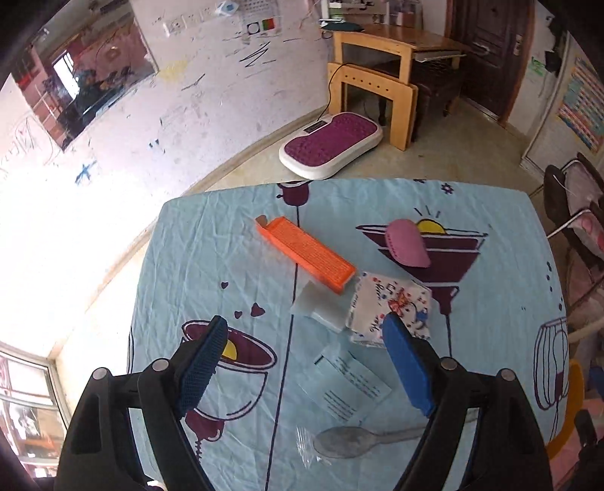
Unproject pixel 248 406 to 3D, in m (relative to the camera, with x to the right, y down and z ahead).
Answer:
(-0.049, 0.135, 0.176)

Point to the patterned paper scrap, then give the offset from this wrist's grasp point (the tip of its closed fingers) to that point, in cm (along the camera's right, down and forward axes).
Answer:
[392, 306], offset (7.4, 0.6, 4.9)

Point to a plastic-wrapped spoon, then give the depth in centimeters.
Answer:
[347, 443], 15.2 centimeters

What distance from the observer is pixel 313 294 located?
0.621 feet

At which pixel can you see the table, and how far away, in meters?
(211, 241), 0.256 meters

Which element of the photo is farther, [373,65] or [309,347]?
[373,65]

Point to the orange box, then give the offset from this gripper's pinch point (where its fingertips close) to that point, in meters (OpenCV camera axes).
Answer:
(305,254), offset (0.003, -0.037, 0.079)

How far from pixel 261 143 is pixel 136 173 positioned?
2.649ft

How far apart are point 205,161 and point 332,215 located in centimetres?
122.9

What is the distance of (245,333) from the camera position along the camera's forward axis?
8.15 inches

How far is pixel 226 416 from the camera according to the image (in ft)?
0.56

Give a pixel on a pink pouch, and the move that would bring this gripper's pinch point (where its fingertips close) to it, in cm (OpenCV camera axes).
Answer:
[408, 244], offset (10.2, -4.8, 7.9)

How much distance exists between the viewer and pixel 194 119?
95.7 centimetres

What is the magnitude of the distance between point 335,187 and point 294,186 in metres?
0.05

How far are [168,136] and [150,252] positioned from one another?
1016mm

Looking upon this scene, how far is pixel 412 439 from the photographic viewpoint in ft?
0.47

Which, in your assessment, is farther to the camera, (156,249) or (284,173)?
(284,173)

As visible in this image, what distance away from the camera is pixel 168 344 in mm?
208

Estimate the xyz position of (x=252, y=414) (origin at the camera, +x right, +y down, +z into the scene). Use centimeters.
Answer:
(-4.6, 14.2, 17.2)

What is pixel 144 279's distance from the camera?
0.810 feet

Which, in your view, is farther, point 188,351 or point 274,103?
point 274,103

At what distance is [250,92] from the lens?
3.456 feet
